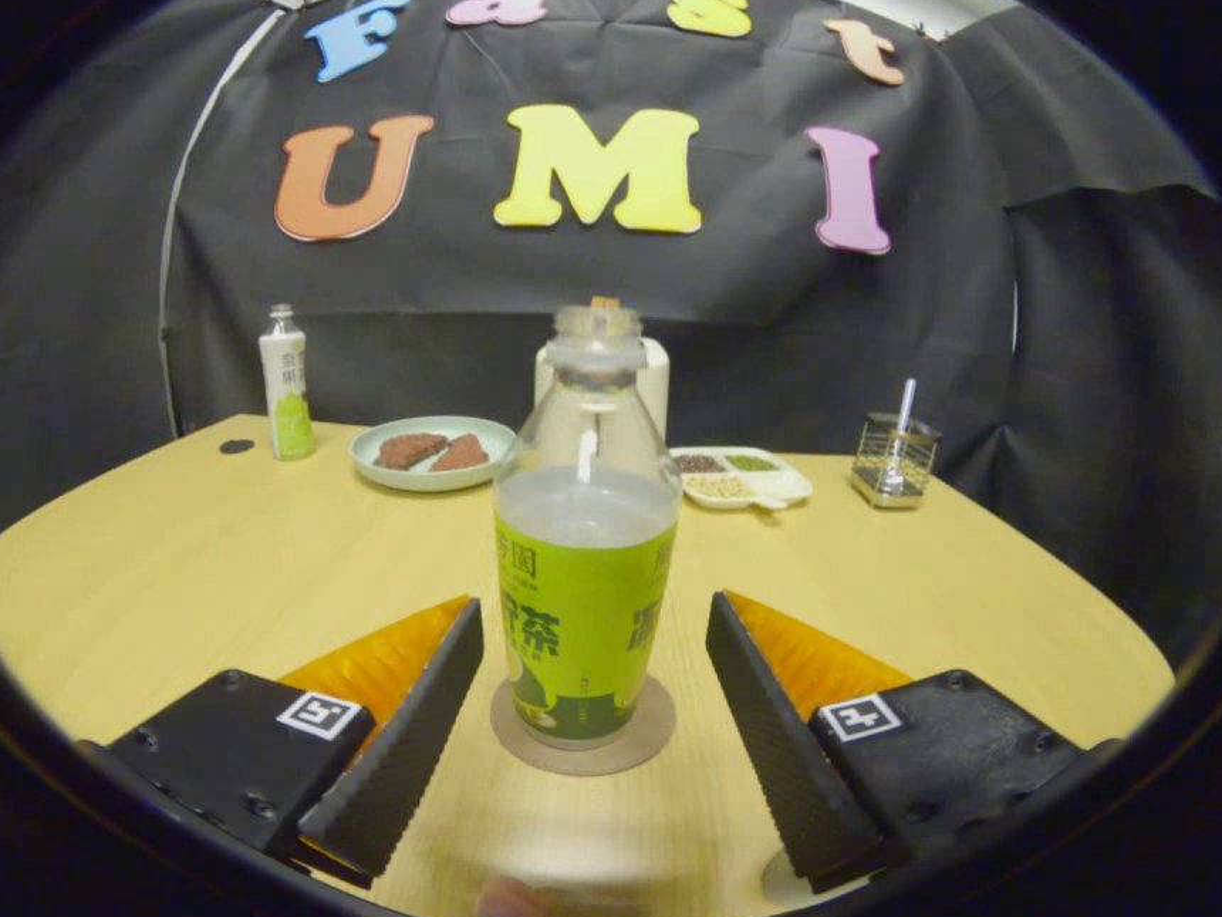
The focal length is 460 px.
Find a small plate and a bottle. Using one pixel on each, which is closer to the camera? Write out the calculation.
Small plate: at (417, 481), depth ≈ 41.0 cm
Bottle: at (587, 481), depth ≈ 12.6 cm
Depths: 12.6 < 41.0
Answer: bottle
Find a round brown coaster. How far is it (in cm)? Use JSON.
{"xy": [638, 739], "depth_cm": 16.4}
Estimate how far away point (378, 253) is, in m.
0.609
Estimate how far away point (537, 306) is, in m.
0.648
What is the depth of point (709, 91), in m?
0.565
